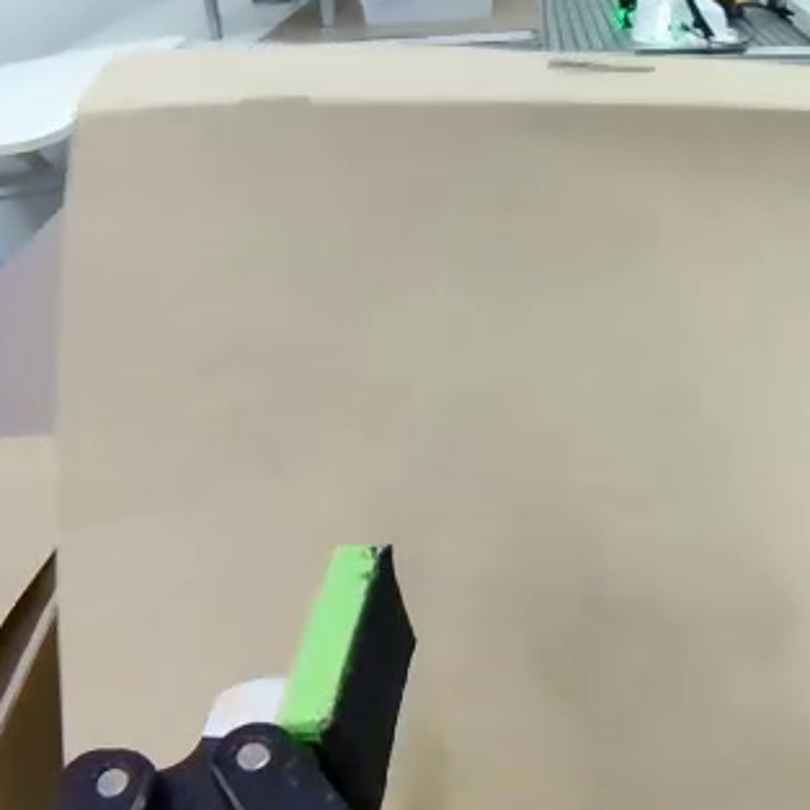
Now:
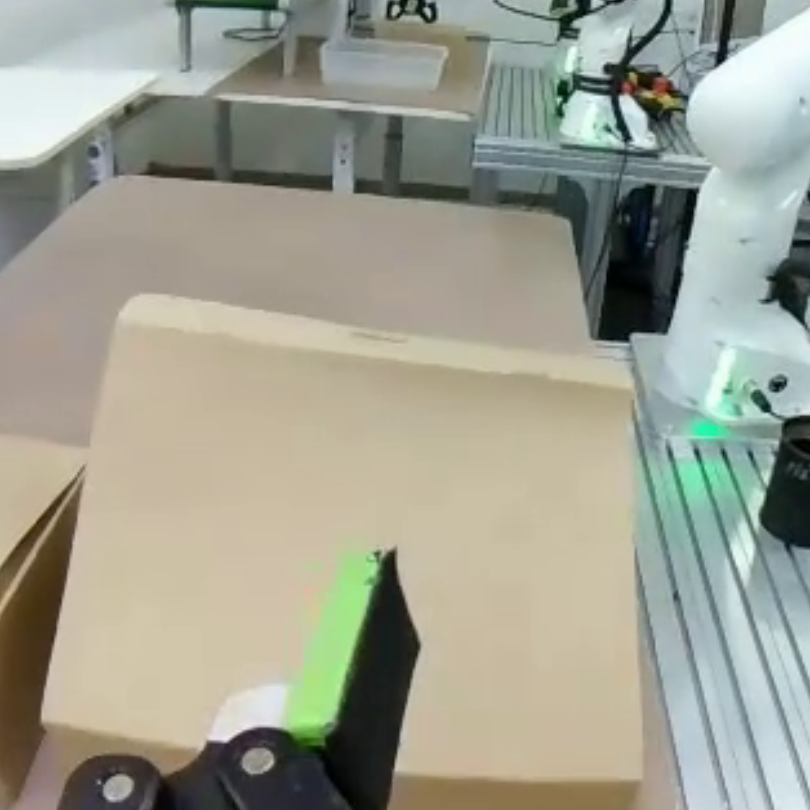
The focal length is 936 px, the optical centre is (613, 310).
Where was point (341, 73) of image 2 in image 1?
[386, 14]
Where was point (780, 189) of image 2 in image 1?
out of view
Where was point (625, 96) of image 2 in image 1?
out of view
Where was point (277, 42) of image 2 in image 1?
out of view
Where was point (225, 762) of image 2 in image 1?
on the gripper
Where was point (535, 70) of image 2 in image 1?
out of view
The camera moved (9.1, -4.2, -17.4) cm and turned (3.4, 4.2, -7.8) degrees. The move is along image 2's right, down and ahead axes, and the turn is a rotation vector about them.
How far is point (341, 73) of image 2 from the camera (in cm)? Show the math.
Match in image 1: (386, 14)
Lens distortion: too large to triangulate
Depth ≈ 199.8 cm
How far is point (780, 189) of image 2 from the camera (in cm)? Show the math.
Match in image 1: out of view, so can't triangulate
Depth ≈ 91.4 cm
